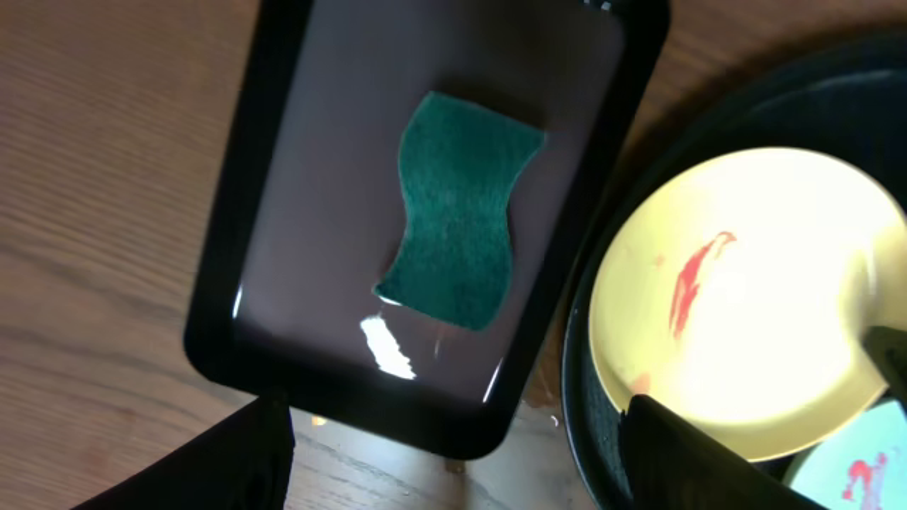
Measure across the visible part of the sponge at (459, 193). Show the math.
True size: about 11.5 cm
Opposite edges: (428, 317), (481, 107)
Size in pixels = sqrt((481 - 428)^2 + (317 - 107)^2) = 217 px
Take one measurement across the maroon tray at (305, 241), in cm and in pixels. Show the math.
True size: about 19.2 cm
Opposite edges: (233, 124), (583, 237)
Size in pixels = sqrt((583 - 233)^2 + (237 - 124)^2) = 368 px
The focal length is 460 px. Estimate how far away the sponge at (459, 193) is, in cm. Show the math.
Depth = focal length * true size / size in pixels = 460 * 11.5 / 217 = 24.4 cm
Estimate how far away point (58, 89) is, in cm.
26.5
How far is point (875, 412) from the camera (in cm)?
28.1
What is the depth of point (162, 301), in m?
0.29
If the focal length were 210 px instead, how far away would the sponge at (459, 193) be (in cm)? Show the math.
Depth = focal length * true size / size in pixels = 210 * 11.5 / 217 = 11.1 cm
